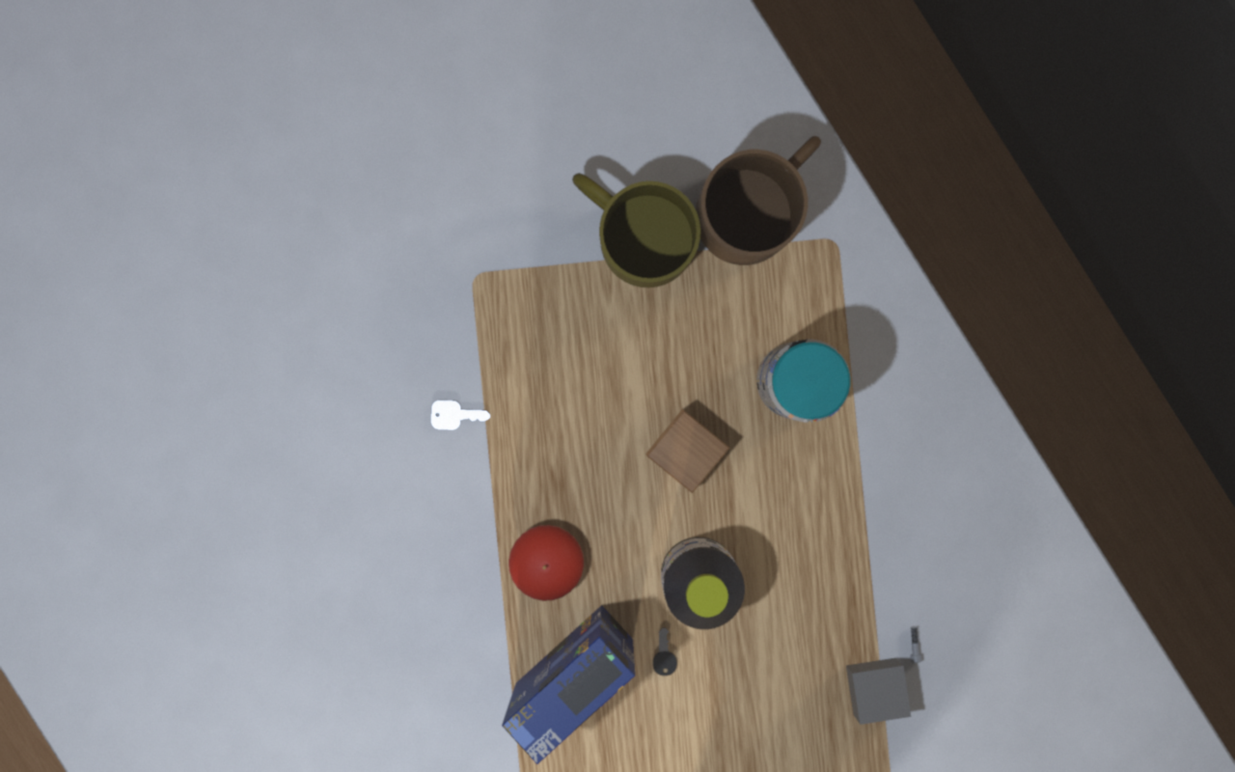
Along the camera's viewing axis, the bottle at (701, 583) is 1.31 m out.
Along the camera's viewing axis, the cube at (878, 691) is 1.42 m out.
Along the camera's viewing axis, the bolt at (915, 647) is 1.45 m out.
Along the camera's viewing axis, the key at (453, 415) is 1.46 m out.
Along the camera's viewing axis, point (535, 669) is 1.43 m out.
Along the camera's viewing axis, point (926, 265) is 2.08 m out.
